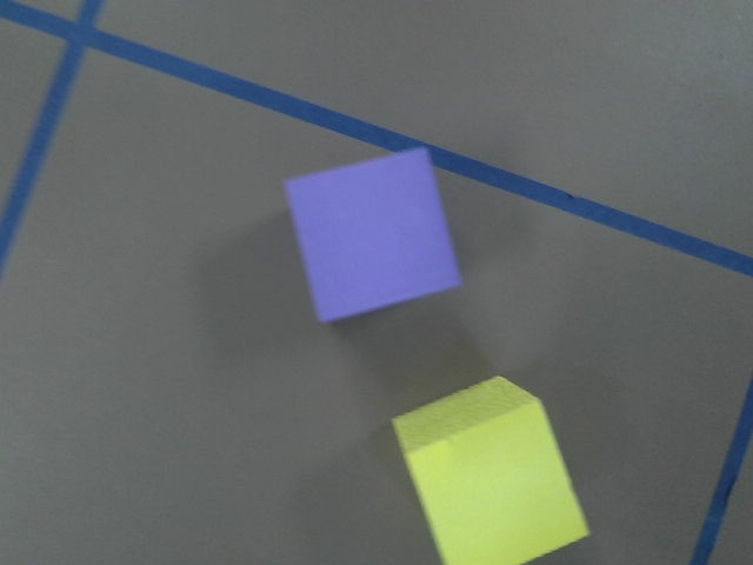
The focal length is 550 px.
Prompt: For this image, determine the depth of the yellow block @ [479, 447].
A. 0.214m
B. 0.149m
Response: A

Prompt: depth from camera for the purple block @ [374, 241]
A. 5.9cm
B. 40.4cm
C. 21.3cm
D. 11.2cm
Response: C

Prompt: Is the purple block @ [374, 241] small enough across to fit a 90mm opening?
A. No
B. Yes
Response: B

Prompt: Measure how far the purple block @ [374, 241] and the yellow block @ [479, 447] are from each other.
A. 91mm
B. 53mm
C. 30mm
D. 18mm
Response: A

